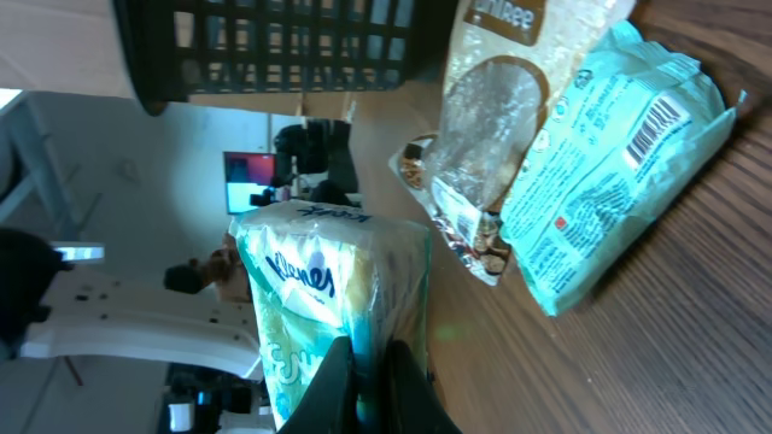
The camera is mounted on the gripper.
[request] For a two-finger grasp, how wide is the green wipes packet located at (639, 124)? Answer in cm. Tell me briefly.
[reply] Probably around 7.2 cm.
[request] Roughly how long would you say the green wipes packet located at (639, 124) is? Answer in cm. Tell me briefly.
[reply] Somewhere around 11.8 cm.
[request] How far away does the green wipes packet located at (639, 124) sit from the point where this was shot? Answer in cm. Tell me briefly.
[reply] It's roughly 15.6 cm from the lens.
